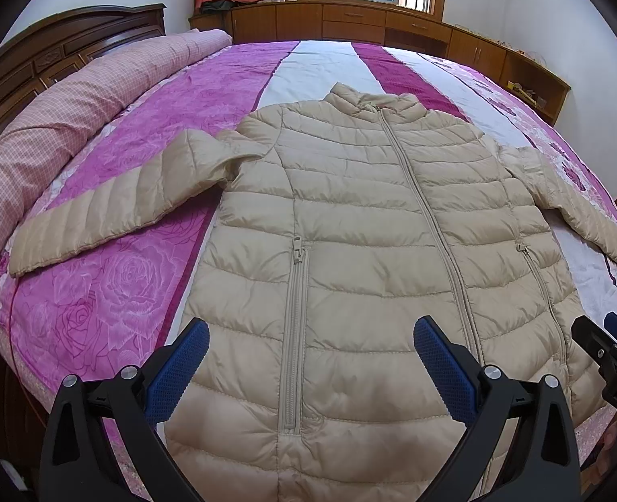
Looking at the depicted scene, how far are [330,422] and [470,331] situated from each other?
0.12 meters

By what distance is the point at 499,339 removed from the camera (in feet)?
0.47

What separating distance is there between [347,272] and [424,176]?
17.2 centimetres

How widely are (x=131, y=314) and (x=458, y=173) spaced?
399mm

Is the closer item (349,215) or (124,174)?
(349,215)

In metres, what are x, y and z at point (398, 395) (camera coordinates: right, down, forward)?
(0.056, 0.090, 0.129)

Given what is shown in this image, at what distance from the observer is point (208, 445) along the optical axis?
111 mm

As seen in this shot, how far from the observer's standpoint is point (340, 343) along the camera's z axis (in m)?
0.16

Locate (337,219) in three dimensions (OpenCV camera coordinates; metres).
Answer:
(0.027, -0.029, 0.224)

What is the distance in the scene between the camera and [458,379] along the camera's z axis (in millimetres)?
64

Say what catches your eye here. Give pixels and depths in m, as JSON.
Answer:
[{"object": "jacket", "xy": [352, 246], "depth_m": 0.208}]

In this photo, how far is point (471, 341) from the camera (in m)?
0.15

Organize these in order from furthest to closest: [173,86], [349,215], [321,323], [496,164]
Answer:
[173,86] → [496,164] → [349,215] → [321,323]

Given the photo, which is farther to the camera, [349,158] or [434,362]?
[349,158]

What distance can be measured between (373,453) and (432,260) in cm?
15.7

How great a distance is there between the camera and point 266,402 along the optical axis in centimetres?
13.5

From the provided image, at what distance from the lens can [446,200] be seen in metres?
0.24

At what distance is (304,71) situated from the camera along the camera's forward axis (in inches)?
22.25
